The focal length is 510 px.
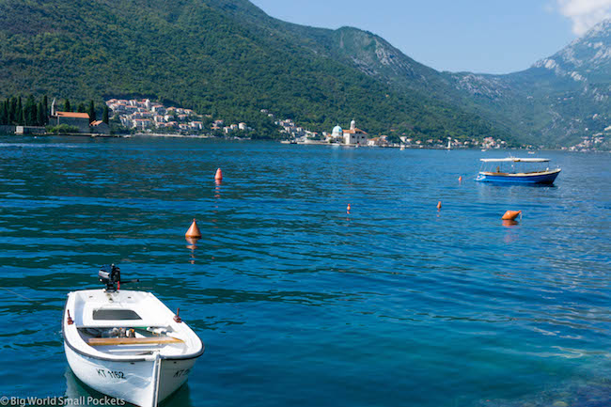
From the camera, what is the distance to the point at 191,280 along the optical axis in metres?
19.8

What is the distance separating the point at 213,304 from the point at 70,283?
5713 millimetres

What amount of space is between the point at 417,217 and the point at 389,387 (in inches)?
1118

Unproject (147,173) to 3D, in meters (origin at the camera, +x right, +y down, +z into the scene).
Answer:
(-19.81, -3.76, 63.66)

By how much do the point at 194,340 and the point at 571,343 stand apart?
11.1 meters

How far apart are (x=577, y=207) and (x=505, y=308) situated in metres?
39.2

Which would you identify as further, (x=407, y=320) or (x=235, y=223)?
(x=235, y=223)

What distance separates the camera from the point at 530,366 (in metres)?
13.5

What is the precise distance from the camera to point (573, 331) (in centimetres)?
1619

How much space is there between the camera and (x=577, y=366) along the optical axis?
13.6 meters

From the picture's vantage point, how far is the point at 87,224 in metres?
30.0

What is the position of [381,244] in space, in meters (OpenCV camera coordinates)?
(4.21, 2.30, 28.30)

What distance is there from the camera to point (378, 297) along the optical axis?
18703 mm

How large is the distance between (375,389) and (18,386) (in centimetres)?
799

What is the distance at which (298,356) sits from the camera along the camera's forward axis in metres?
13.4

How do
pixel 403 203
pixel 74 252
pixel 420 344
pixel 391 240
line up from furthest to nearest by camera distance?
pixel 403 203
pixel 391 240
pixel 74 252
pixel 420 344

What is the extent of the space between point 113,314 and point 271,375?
15.0ft

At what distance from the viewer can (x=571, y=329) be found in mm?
16344

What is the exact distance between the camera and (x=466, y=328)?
52.0ft

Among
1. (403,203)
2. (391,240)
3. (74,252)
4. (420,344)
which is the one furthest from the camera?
(403,203)

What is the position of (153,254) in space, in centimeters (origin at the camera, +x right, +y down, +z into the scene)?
(-702, 235, 2355)

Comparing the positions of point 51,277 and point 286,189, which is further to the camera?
point 286,189

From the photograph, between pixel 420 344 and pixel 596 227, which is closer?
pixel 420 344
